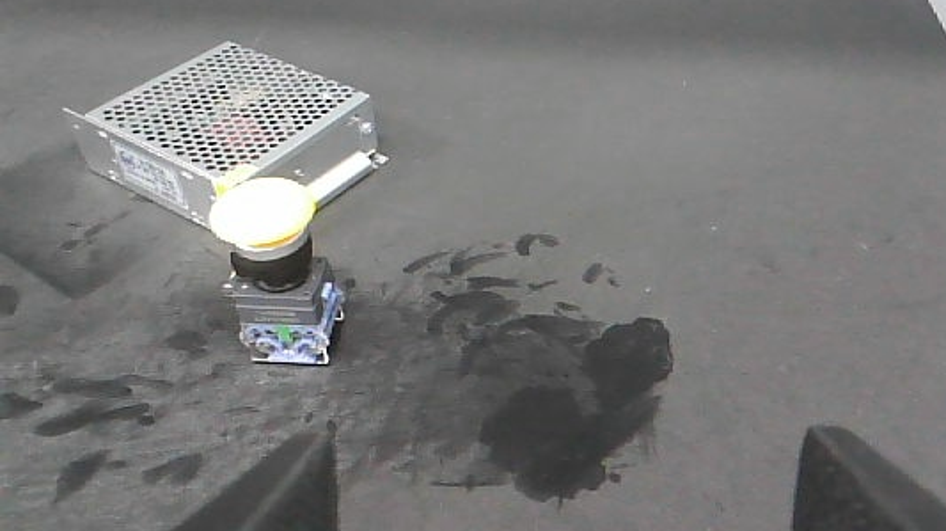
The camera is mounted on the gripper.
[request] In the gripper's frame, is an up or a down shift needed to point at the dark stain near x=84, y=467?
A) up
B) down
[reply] B
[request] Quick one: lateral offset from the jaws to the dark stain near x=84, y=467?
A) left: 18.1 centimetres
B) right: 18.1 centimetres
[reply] A
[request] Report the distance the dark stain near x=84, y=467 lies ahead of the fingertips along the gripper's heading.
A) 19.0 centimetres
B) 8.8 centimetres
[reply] A
